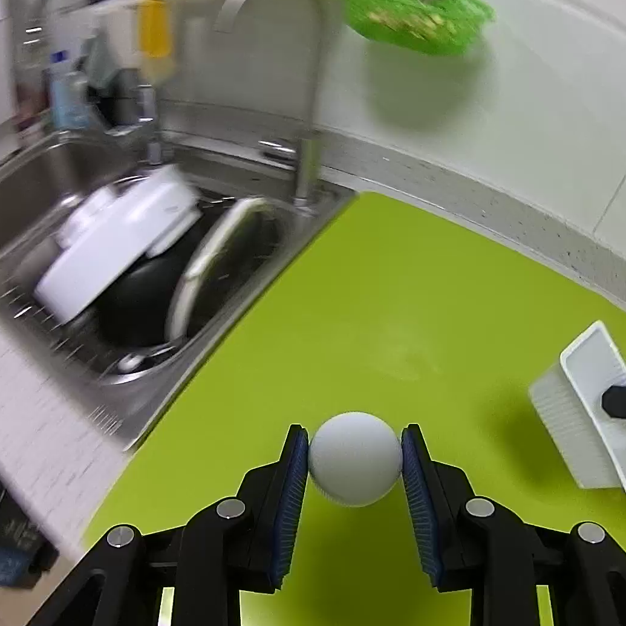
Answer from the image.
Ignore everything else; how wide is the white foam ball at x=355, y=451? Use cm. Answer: about 3.0 cm
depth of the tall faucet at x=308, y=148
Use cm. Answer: about 37.6 cm
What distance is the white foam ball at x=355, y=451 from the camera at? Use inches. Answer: about 4.6 in
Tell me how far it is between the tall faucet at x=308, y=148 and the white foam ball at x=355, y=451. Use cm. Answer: about 37.0 cm
